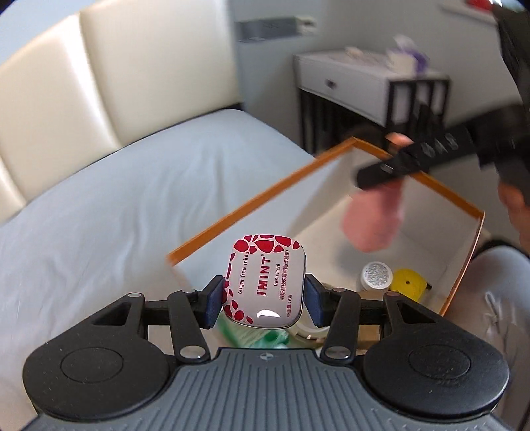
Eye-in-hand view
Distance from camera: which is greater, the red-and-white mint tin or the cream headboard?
The cream headboard.
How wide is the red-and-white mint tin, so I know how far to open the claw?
4.0 centimetres.
